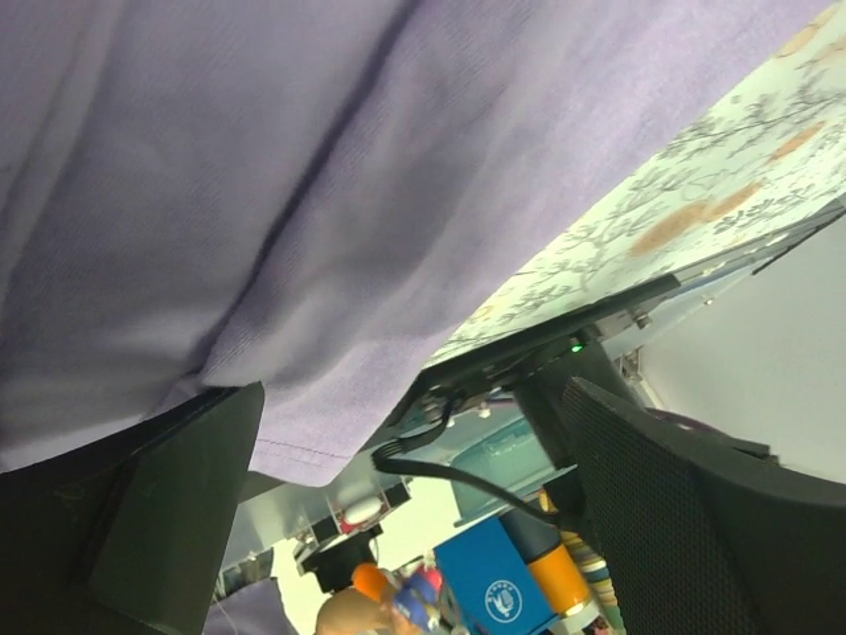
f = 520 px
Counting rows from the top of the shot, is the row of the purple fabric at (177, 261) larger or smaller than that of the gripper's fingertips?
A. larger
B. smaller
B
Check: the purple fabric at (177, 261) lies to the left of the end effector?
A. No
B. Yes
B
